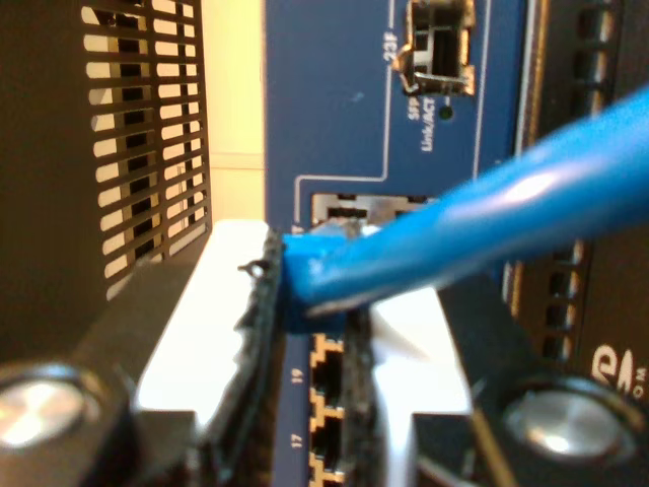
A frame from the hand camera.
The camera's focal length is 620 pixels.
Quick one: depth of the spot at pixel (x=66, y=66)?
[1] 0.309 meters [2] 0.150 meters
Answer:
[1] 0.309 meters
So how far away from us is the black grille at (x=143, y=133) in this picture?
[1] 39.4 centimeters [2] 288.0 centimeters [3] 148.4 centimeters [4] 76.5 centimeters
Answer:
[1] 39.4 centimeters
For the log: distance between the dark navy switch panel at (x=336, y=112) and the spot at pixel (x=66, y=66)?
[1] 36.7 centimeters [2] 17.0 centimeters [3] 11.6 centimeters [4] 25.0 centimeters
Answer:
[4] 25.0 centimeters
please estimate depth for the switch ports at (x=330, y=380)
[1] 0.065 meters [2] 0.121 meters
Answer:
[2] 0.121 meters
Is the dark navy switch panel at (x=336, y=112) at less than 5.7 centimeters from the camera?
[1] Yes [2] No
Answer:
[2] No
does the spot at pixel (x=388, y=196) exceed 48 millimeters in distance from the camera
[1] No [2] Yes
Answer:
[2] Yes
